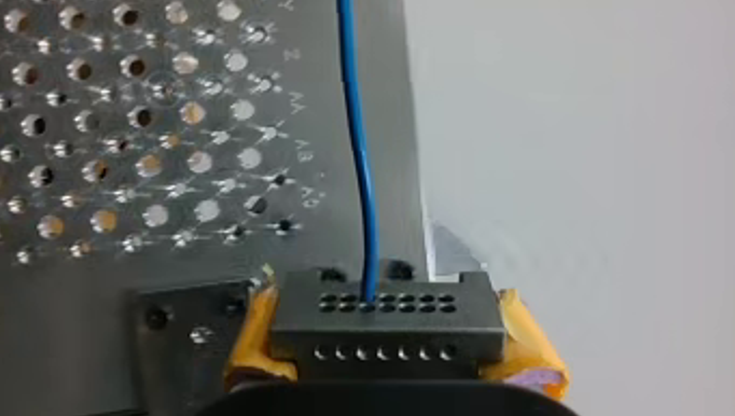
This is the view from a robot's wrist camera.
Seen from the camera, of the point at [242, 158] and the point at [731, 139] the further one is the point at [731, 139].
From the look of it, the point at [720, 352] is 343 mm from the camera.
The point at [257, 276] and the point at [511, 231] differ in depth, and the closer of them is the point at [257, 276].
The direct distance between the point at [606, 182] and the point at [257, 276] works out to 181 mm.
The point at [613, 371] is at a depth of 335 mm.
The distance from the camera to the point at [606, 182] is 328 mm.
